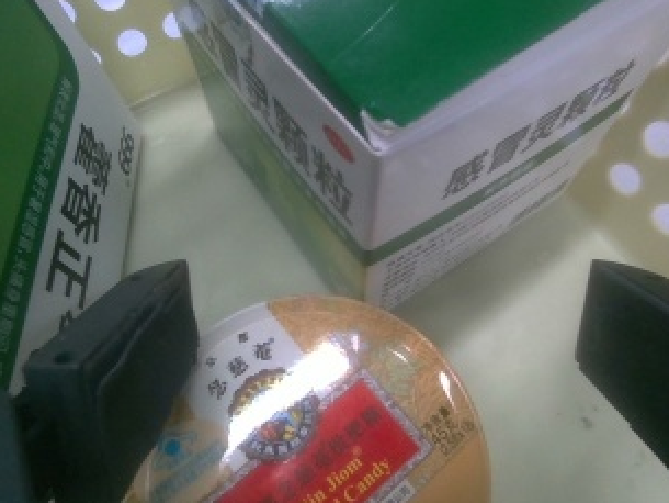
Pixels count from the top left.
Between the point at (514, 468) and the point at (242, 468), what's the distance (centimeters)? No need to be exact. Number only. 7
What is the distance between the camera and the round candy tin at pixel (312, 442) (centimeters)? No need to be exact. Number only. 9
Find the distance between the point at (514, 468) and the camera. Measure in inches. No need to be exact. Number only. 4
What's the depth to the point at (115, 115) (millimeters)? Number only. 131
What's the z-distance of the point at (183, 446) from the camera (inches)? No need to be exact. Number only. 3
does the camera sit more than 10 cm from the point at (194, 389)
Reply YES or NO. NO
